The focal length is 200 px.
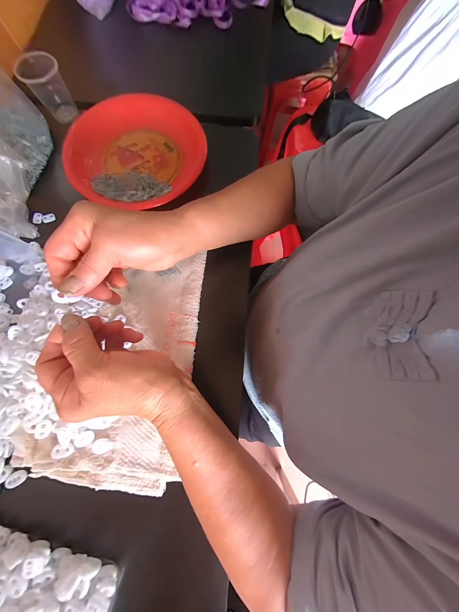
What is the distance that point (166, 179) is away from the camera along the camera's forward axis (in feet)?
1.126

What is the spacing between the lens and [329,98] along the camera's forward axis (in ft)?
2.189

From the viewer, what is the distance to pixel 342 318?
0.197 meters

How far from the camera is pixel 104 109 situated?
34.0cm

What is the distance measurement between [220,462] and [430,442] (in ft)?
0.540

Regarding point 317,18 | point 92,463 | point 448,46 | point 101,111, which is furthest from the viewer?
point 448,46

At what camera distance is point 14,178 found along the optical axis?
0.915 feet

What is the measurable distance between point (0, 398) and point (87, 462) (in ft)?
0.426

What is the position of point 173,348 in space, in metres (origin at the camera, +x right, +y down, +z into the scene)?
(-0.077, 0.058, 0.274)

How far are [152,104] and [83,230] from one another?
1.131ft

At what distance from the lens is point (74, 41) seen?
470 millimetres

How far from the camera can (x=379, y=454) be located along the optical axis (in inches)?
6.34

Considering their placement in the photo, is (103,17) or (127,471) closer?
(127,471)

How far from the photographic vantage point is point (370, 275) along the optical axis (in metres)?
0.180

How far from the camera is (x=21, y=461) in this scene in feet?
0.810

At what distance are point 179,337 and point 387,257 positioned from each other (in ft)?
0.799

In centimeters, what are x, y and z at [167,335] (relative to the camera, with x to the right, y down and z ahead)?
(-8.8, 4.2, 28.1)

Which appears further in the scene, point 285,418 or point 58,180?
point 58,180

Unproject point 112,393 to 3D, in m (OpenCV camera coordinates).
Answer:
(-0.094, 0.070, 0.160)

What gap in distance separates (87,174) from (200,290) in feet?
0.875

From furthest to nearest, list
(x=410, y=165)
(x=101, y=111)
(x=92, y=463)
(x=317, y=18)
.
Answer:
1. (x=317, y=18)
2. (x=101, y=111)
3. (x=92, y=463)
4. (x=410, y=165)

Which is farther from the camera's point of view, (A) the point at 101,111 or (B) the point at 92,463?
(A) the point at 101,111

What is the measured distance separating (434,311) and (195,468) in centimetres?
23.1
